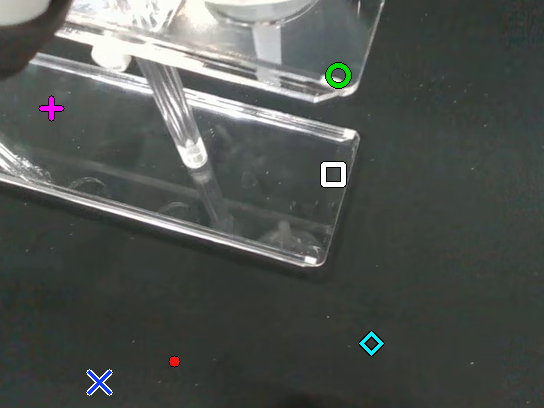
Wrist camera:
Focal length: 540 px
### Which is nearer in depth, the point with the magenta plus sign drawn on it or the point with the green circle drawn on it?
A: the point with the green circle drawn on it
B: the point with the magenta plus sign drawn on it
A: the point with the green circle drawn on it

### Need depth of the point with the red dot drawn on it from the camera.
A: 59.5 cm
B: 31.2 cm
B: 31.2 cm

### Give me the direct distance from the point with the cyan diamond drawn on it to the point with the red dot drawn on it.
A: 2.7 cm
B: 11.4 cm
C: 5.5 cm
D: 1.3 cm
B: 11.4 cm

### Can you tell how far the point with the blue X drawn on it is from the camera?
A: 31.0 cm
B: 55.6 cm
A: 31.0 cm

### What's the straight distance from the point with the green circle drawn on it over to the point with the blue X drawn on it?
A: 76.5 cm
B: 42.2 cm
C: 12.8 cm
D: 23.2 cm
D: 23.2 cm

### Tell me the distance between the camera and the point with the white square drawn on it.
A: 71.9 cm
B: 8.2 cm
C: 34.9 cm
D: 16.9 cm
C: 34.9 cm

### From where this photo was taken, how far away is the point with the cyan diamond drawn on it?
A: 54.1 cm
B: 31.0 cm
B: 31.0 cm

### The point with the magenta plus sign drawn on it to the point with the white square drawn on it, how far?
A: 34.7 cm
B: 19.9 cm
B: 19.9 cm

